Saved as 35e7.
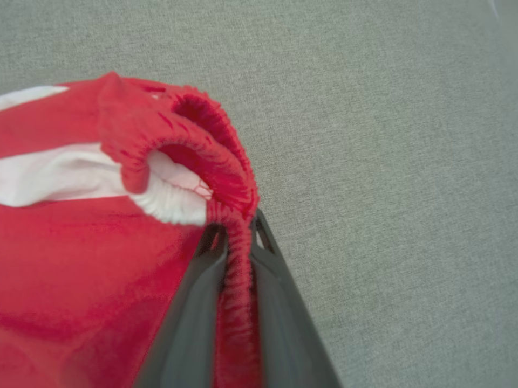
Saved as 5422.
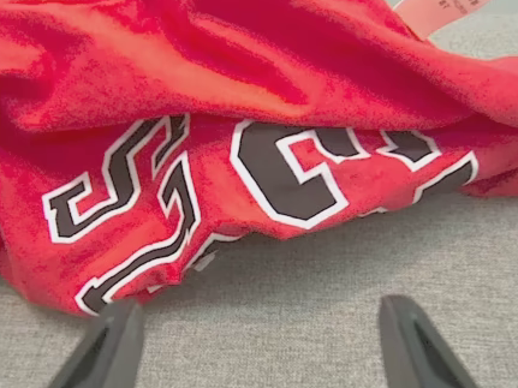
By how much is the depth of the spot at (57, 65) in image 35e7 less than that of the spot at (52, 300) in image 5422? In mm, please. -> 56 millimetres
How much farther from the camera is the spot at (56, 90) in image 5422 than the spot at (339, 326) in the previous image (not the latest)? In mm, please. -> 31 millimetres
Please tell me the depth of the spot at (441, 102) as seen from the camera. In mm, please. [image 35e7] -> Approximately 219 millimetres
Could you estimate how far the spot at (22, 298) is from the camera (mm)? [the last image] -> Approximately 223 millimetres
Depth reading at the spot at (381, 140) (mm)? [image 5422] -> Approximately 214 millimetres
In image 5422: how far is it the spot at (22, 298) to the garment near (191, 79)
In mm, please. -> Approximately 107 millimetres
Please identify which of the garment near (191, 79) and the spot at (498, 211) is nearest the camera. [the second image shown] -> The garment near (191, 79)
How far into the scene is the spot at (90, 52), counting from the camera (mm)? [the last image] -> Approximately 197 millimetres
